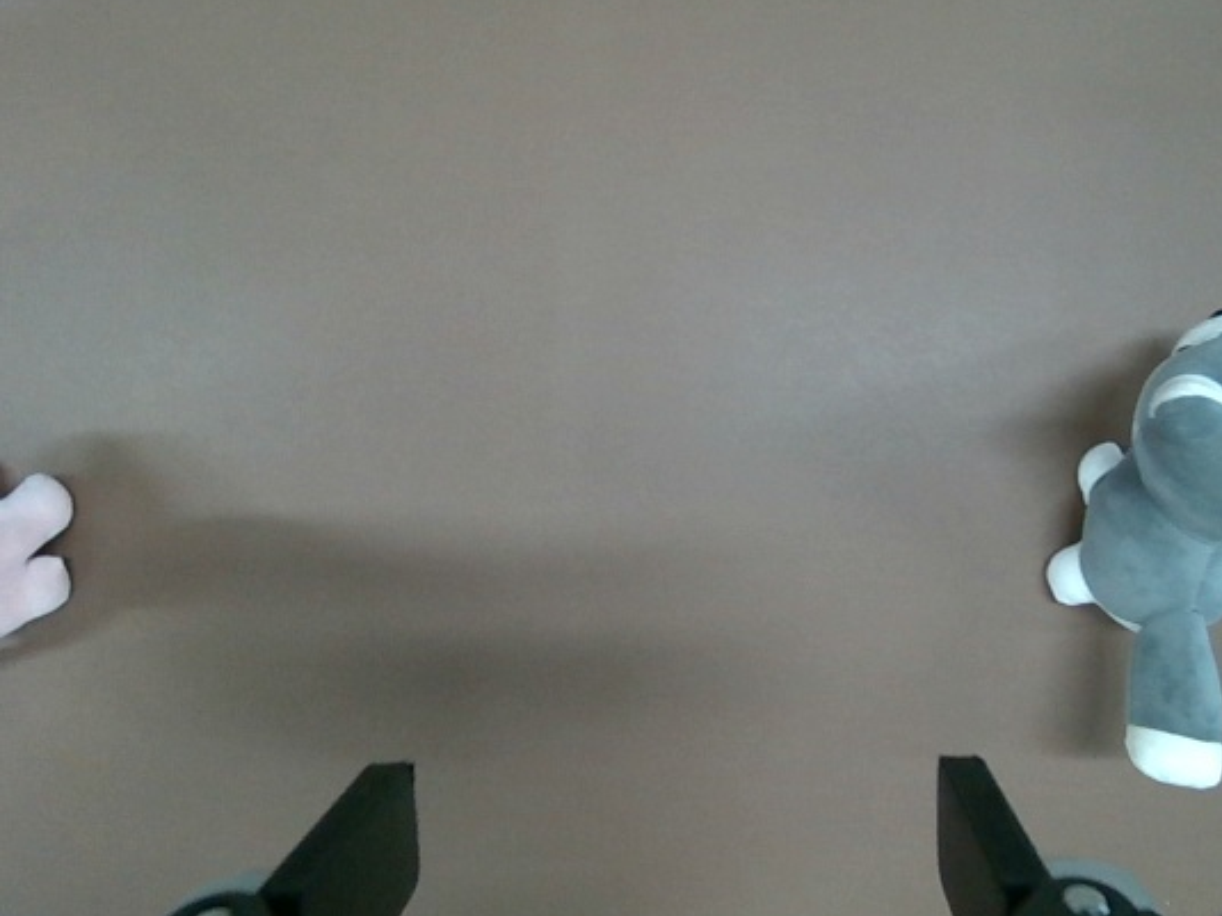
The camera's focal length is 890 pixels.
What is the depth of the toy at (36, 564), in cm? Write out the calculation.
Real span ~ 9.4 cm
Opposite edges: (36, 476), (36, 617)
Span in pixels = 617 - 476 = 141 px
Depth = focal length * real span / span in pixels = 890 * 9.4 / 141 = 59.3 cm
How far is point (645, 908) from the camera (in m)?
0.615
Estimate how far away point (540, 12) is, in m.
0.596
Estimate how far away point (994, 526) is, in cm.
60.7
